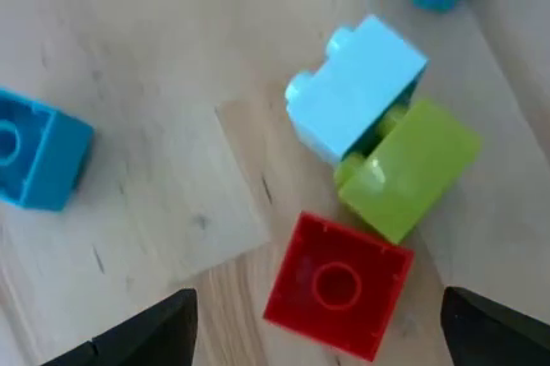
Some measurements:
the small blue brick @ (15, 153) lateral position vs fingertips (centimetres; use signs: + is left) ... 9.2
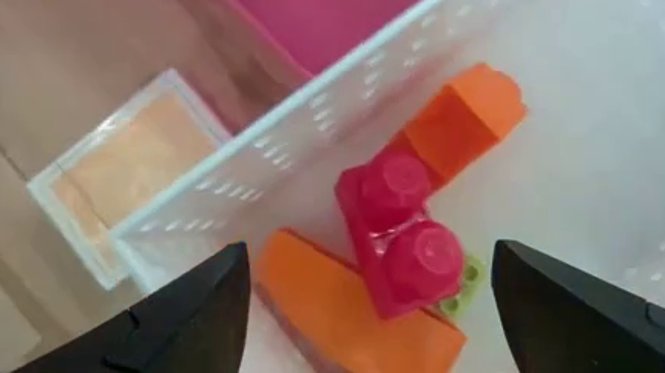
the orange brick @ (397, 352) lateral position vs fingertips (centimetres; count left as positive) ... -1.6
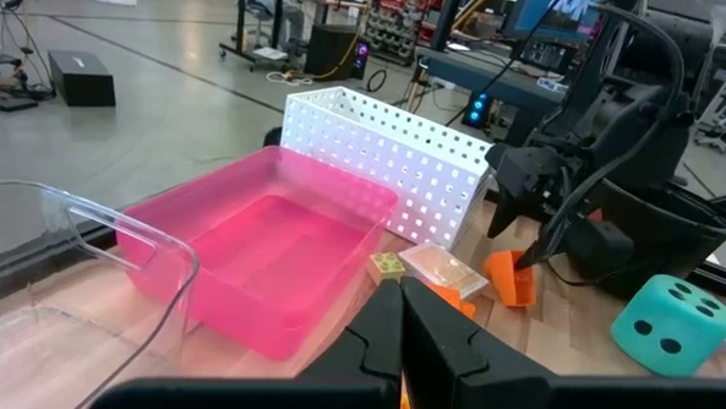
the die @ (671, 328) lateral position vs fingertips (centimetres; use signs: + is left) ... -30.3
